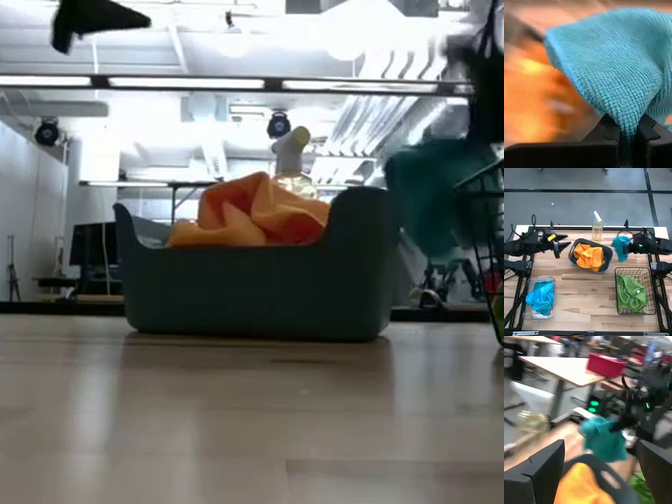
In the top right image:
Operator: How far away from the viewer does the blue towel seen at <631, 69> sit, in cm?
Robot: 9.3
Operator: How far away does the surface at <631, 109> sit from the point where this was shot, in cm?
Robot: 7.8
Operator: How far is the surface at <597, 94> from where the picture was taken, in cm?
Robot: 8.6
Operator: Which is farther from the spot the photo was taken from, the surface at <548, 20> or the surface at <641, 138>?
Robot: surface at <548, 20>
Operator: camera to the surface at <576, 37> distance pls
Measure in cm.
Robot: 12.0
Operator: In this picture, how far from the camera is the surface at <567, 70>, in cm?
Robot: 10.4
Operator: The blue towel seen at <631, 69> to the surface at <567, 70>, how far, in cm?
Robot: 4.2
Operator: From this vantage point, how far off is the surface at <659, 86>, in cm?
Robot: 9.0
